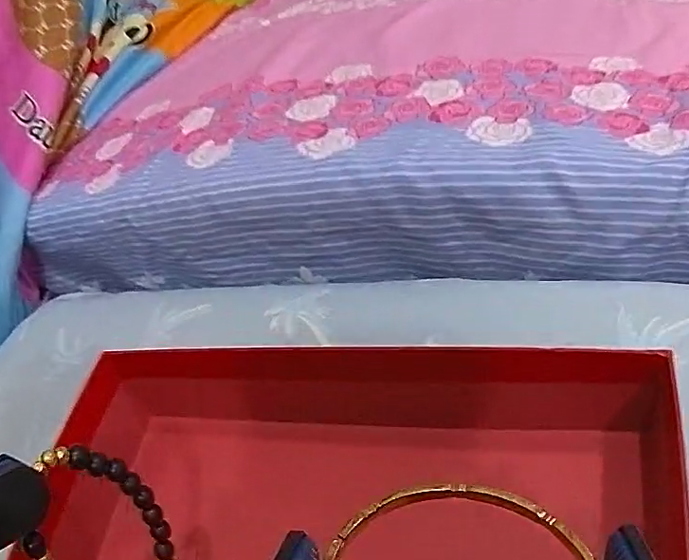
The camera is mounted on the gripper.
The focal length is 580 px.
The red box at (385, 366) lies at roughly 210mm from the camera.
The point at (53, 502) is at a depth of 215mm.
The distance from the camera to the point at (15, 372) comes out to 362mm.
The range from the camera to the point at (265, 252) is 367mm.
